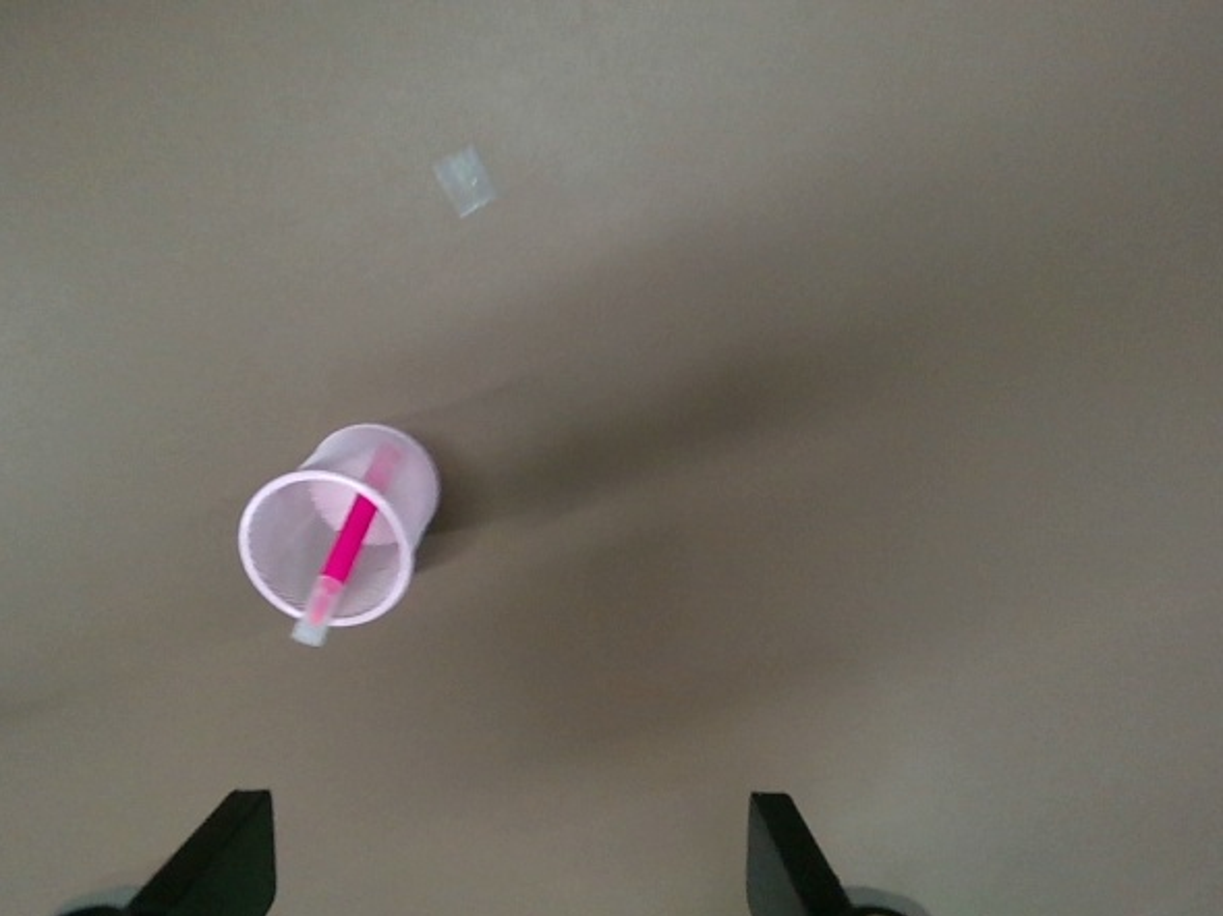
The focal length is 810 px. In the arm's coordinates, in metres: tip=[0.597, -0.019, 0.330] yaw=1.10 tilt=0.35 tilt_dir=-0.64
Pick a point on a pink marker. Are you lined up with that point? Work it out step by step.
Pink marker: at (314, 626)
Where the gripper would land: (581, 371)
Error right in the picture ≈ -0.137 m
Error up in the picture ≈ -0.107 m
Picture right, in the arm's axes = (cos(yaw), sin(yaw)) = (cos(1.10), sin(1.10)) = (0.454, 0.891)
Picture up, in the arm's axes = (-sin(yaw), cos(yaw)) = (-0.891, 0.454)
Move = error right × picture right + error up × picture up = -0.137 × (0.454, 0.891) + (-0.107) × (-0.891, 0.454) = (0.033, -0.171) m
New position = tip + move = (0.597, -0.019) + (0.033, -0.171) = (0.630, -0.190) m
Distance to move = √(0.033² + (-0.171)²) = 0.174 m
Lined up (within 0.02 m)? 0.174 ≥ 0.02, so no
